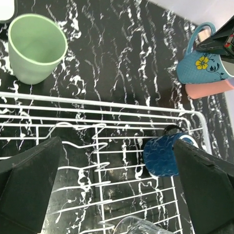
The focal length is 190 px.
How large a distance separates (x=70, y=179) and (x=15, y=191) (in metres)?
0.28

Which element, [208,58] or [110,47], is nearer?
[208,58]

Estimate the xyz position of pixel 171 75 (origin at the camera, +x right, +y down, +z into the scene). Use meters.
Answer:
(0.162, -0.125, 0.573)

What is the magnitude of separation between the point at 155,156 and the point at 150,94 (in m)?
0.18

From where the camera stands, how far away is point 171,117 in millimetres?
524

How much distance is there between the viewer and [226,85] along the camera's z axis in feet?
1.60

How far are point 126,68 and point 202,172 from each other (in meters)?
0.42

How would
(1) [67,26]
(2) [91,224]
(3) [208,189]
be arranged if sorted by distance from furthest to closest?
1. (1) [67,26]
2. (2) [91,224]
3. (3) [208,189]

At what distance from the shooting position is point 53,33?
0.30 meters

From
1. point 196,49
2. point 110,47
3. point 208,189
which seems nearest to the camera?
point 208,189

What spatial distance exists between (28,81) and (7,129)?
8.6 centimetres

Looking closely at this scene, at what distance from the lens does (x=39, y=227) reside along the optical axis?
11.0cm

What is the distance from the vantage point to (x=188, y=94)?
590 millimetres

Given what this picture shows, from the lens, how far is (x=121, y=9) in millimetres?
531

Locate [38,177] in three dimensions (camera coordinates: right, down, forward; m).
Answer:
(-0.044, 0.034, 0.108)

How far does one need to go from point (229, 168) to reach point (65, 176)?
30.8 cm

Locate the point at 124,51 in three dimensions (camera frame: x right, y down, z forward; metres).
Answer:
(0.019, -0.167, 0.496)

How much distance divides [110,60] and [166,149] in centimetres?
24.7

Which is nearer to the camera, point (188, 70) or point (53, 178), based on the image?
point (53, 178)

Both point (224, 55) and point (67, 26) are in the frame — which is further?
point (67, 26)

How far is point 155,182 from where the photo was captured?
446 millimetres

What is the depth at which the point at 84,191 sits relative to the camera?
1.170 feet

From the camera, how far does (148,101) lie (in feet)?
1.63
